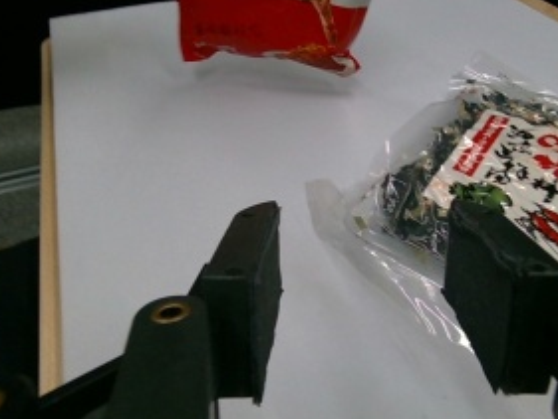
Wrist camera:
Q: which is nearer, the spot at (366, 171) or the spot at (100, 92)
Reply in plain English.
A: It's the spot at (366, 171).
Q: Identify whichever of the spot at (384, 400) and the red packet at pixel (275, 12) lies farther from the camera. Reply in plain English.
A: The red packet at pixel (275, 12) sits farther back.
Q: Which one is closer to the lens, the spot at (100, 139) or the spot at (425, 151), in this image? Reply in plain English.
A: It's the spot at (425, 151).
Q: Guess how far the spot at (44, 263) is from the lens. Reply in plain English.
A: Close to 261 millimetres.
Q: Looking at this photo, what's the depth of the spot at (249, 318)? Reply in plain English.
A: Roughly 73 millimetres from the viewpoint.
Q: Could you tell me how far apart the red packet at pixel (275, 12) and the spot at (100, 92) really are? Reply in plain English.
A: They're about 161 millimetres apart.
